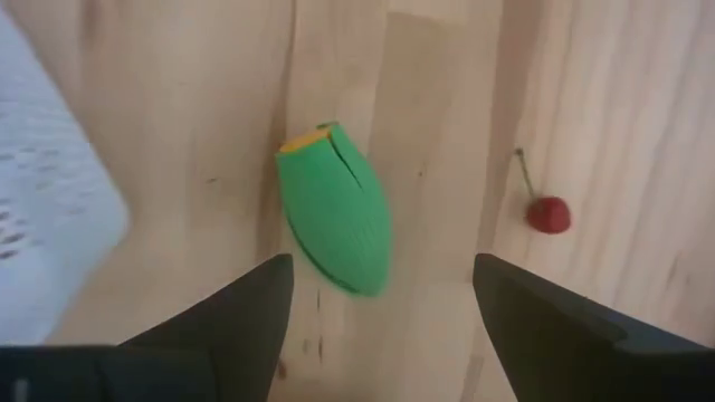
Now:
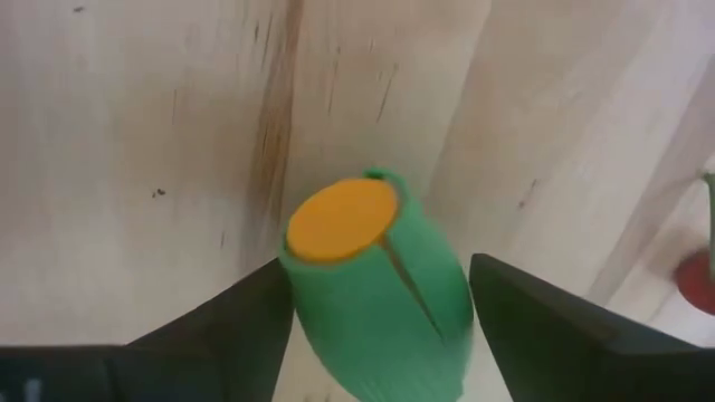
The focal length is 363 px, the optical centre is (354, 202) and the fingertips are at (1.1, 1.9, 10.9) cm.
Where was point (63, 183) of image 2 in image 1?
[158, 177]
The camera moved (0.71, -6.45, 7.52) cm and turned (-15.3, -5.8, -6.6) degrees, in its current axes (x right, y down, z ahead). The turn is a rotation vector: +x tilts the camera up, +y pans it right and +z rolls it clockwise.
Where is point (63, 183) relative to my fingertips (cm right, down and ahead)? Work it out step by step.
Match in image 1: (158, 177)
Lens distortion: small
Without the rotation = (158, 177) rotated by (15.3, 5.8, 6.6) degrees = (202, 58)
Disparity in x = 202 − 63 = 139 px
Pixels from centre = 202 − 354 = -152 px
Depth = (focal length × move right − pixels from centre × move ahead) / disparity = (363 × 0.71 − (-152) × 7.52) / 139 = (257.73 − (-1143.04)) / 139 = 1400.77 / 139 = 10.1 cm
Right of the camera = (x − centre x) × depth / focal length = (63 − 354) × 10.1 / 363 = -8.1 cm
Down from the camera = (y − centre y) × depth / focal length = (183 − 202) × 10.1 / 363 = -0.5 cm
From the fingertips = (right, down, depth) − fingertips = (-8.1, -0.5, 10.1) − (1.1, 1.9, 10.9) = (-9.2, -2.4, -0.8) cm
Would closing now pinch that exact spot? no
